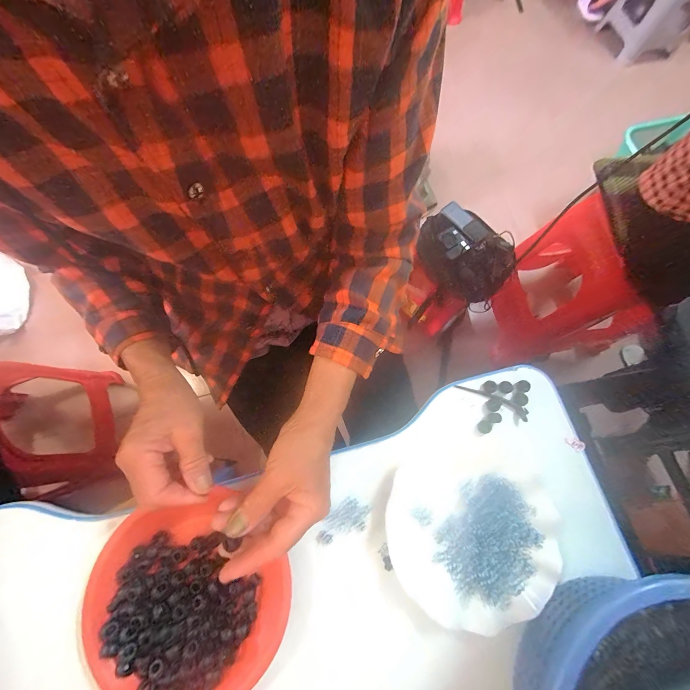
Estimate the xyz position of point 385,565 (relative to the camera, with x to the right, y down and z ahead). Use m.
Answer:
(0.044, 0.240, 0.330)

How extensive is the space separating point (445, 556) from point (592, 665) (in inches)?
5.04

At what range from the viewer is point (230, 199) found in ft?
0.79

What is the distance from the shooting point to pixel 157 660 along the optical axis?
28.4 centimetres

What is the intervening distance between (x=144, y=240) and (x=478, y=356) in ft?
3.54

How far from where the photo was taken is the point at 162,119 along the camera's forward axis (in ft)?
0.56

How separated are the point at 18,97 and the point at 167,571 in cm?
39.8

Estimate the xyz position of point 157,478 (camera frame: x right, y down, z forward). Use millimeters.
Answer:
(-167, 119, 270)

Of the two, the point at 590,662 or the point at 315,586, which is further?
the point at 315,586

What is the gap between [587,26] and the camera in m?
1.51

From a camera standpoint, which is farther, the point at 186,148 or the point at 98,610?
the point at 98,610

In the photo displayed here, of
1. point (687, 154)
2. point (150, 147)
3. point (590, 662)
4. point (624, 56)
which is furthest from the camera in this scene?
point (624, 56)

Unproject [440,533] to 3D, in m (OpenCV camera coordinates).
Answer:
(0.108, 0.212, 0.340)

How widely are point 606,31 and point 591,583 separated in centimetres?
243.2

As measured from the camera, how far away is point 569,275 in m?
1.28

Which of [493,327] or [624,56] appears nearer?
[493,327]

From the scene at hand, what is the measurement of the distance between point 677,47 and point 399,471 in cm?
230.1

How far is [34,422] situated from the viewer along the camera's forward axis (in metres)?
0.93

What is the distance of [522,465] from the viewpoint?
358 millimetres

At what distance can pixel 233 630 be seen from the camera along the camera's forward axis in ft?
0.99

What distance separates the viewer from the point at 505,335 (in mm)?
1017

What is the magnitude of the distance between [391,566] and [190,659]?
20.9 cm

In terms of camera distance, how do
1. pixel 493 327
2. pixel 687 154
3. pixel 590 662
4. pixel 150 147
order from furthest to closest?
pixel 493 327 > pixel 687 154 > pixel 590 662 > pixel 150 147
